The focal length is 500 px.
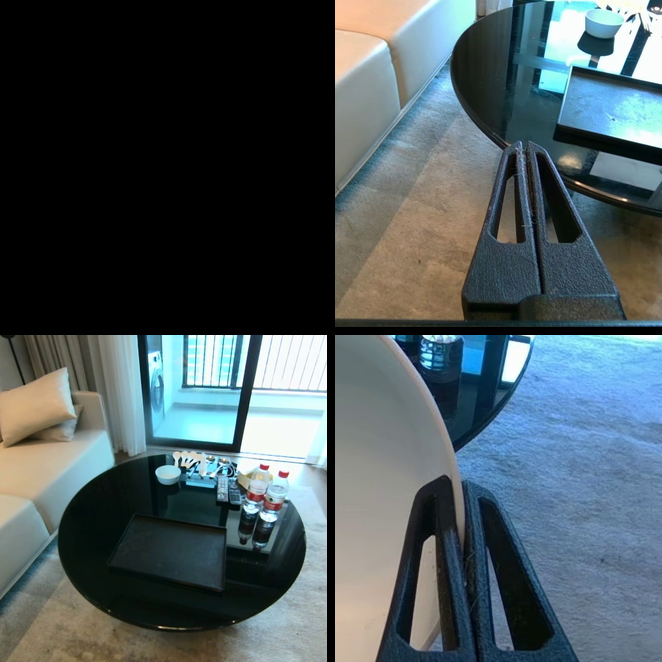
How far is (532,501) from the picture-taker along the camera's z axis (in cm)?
112.7

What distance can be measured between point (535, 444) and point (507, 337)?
1.740 ft

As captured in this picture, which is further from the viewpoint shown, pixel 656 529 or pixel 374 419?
pixel 656 529

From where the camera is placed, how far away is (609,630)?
3.067 feet

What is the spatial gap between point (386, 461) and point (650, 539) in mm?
1010

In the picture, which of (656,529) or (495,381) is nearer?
(495,381)

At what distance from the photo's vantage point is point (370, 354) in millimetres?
139

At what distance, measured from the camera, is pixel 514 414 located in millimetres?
1336

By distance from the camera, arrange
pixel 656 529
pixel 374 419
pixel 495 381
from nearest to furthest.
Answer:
pixel 374 419
pixel 495 381
pixel 656 529

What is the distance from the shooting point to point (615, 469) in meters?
1.241

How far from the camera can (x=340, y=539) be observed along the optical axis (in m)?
0.168

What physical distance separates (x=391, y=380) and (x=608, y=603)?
0.897m

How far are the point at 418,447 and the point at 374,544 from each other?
40mm

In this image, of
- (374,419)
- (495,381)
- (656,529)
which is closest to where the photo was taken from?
(374,419)

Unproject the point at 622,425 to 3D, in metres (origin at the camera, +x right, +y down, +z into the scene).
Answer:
(0.307, -0.186, 1.362)

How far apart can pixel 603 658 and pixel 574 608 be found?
10.2 cm

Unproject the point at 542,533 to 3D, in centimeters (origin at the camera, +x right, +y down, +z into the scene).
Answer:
(8.5, 7.3, 106.5)

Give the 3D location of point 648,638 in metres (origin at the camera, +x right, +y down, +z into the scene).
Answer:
(0.260, 0.248, 0.937)

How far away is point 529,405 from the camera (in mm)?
1372

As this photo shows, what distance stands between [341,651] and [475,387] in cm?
53.3

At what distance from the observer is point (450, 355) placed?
689 mm

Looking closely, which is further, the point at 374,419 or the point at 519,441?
the point at 519,441

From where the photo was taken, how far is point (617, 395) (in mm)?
1457
